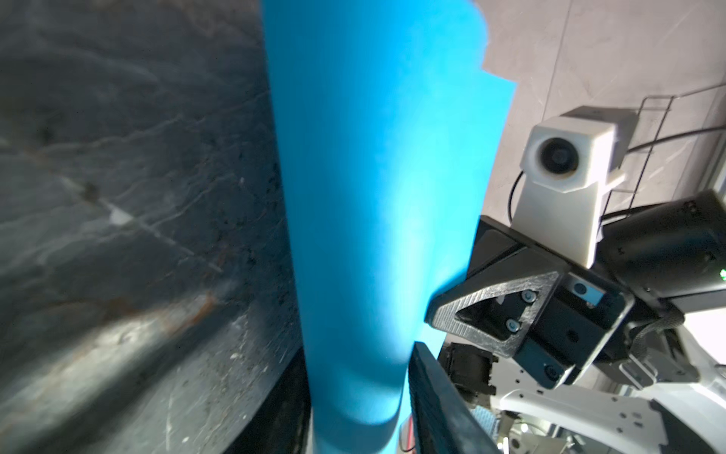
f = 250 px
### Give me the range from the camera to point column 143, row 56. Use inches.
2.4 inches.

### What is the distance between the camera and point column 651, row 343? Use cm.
20.1 centimeters.

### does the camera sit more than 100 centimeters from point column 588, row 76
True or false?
False.

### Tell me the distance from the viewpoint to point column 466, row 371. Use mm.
424 millimeters.

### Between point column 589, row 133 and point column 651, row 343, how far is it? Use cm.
19.6 centimeters.

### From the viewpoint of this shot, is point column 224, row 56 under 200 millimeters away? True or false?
True.

